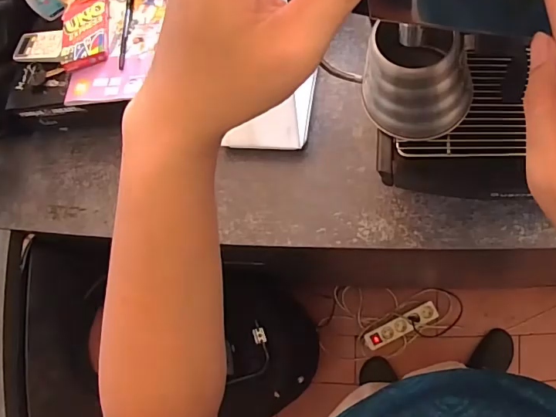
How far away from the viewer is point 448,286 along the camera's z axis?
4.242ft

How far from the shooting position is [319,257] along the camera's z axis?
1.379 metres

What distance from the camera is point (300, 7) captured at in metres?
0.176

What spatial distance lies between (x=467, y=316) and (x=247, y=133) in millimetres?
983

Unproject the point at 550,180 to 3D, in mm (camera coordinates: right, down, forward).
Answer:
(113, -11, 174)

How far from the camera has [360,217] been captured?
1.888ft

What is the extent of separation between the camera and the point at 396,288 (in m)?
1.344

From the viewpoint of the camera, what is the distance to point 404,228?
55.7 cm

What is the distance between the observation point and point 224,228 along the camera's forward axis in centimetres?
61.2

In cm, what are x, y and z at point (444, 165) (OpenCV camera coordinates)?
(16.6, -4.3, 45.4)

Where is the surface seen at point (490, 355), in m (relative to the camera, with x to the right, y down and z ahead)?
(0.590, 0.436, 1.225)

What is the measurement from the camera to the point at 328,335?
135.9cm

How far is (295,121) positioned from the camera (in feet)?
1.872
